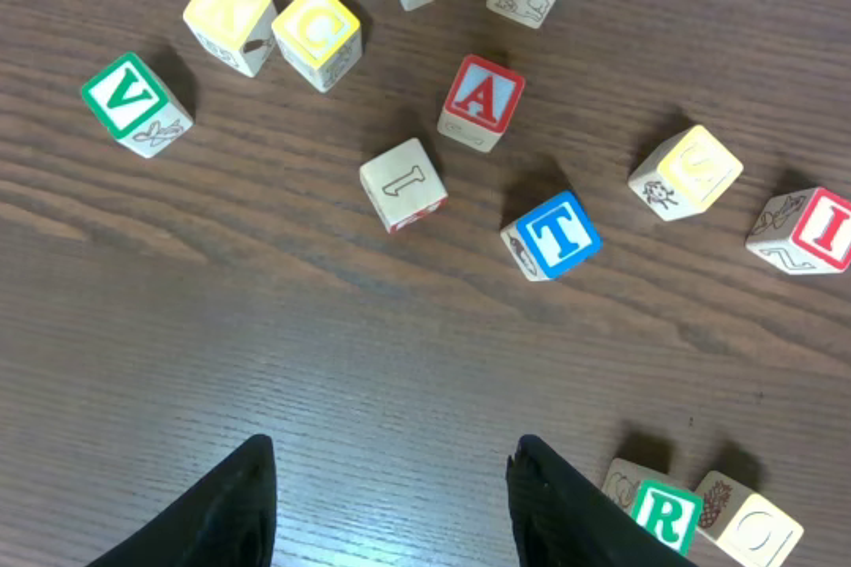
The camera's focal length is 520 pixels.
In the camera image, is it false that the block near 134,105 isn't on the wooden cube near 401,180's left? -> Yes.
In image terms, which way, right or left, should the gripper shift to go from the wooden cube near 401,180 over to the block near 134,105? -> Left.
